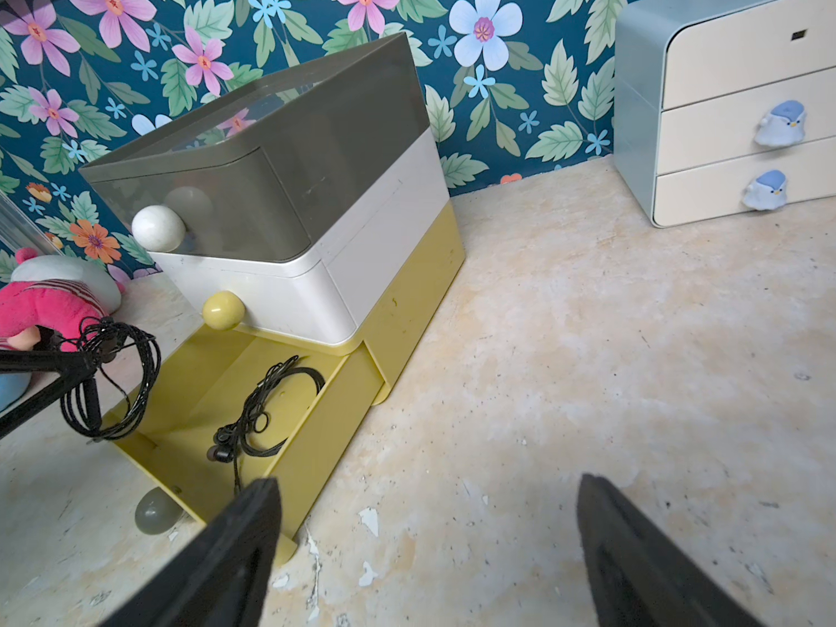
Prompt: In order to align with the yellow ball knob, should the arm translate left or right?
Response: Left.

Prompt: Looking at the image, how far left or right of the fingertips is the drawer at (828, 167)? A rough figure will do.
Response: Right 349 mm.

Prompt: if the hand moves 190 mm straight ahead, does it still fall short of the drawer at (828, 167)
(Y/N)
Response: Y.

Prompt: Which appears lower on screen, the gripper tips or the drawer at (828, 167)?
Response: The gripper tips.

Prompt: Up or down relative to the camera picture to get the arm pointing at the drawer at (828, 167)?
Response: Up.

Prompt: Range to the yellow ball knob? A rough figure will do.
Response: 280 mm.

